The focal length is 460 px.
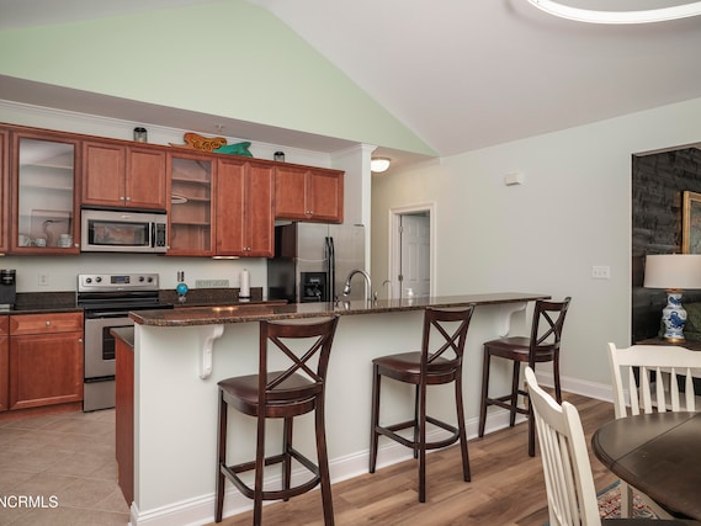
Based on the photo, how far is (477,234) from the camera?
18.3ft

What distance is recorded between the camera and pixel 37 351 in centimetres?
368

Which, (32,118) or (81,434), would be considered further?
(32,118)

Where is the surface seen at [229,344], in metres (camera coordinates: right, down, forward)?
(-0.63, 0.42, 2.37)

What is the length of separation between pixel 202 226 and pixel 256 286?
1.04 metres

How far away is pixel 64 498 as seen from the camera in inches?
96.8

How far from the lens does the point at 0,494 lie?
249 cm

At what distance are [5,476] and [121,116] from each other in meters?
3.05

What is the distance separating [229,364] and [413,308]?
107 centimetres

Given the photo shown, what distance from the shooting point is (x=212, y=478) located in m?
2.29

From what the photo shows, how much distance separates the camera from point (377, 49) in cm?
444

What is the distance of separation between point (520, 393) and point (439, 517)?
134 centimetres

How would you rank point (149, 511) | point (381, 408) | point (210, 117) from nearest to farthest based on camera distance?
point (149, 511)
point (381, 408)
point (210, 117)

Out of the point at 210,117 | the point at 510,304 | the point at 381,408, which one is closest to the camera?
the point at 381,408

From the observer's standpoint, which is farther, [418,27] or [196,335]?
[418,27]

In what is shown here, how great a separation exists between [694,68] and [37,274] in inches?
225

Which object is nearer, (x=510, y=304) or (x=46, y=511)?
(x=46, y=511)

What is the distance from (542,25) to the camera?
3532mm

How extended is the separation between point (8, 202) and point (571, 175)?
513 cm

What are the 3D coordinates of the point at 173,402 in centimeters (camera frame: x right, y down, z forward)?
(-85, 67, 219)

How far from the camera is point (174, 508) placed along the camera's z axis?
2167 millimetres

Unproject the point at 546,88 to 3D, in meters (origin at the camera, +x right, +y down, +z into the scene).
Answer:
(1.78, -1.59, 4.22)

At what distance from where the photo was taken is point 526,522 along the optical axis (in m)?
2.28
